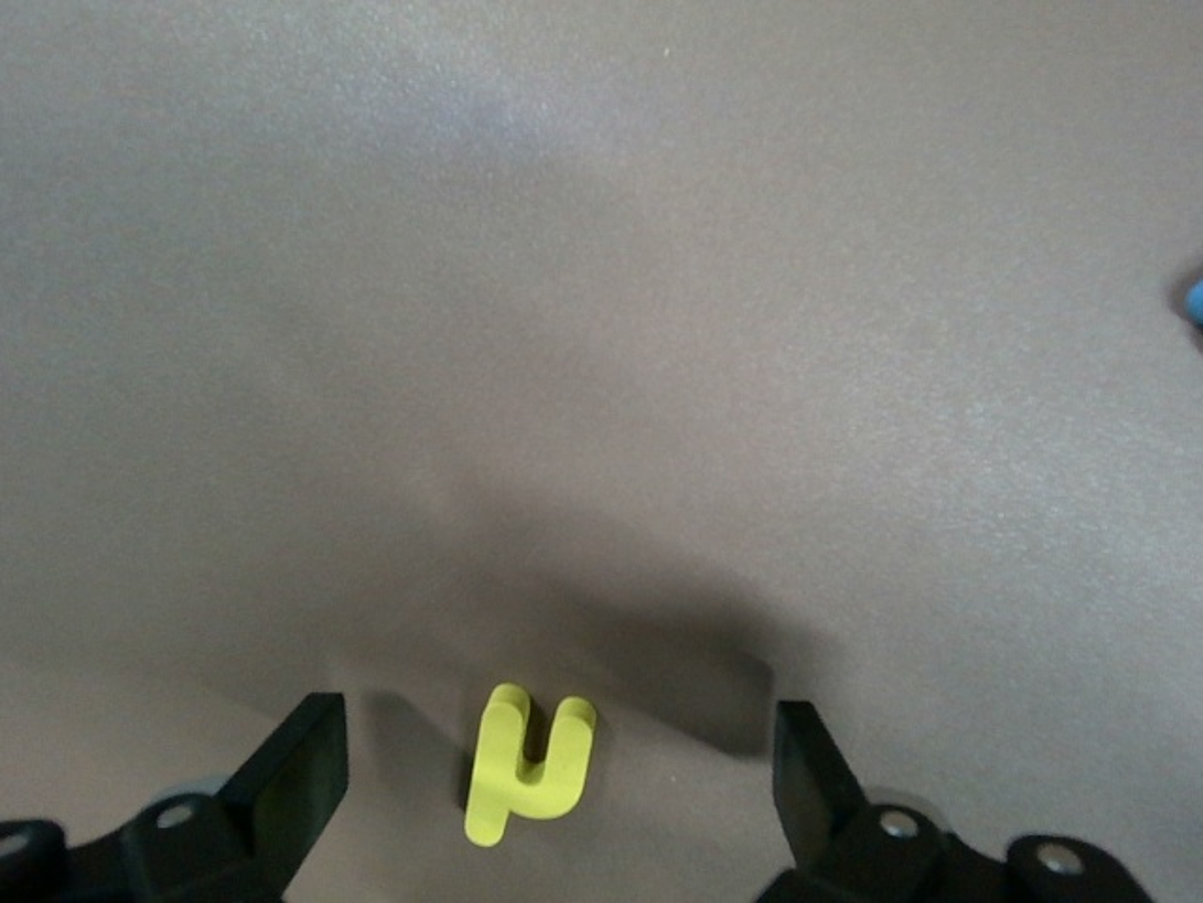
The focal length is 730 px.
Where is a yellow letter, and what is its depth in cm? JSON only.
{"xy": [523, 789], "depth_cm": 14.5}
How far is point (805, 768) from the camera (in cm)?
12.4
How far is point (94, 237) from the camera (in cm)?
14.1
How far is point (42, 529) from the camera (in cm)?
15.3
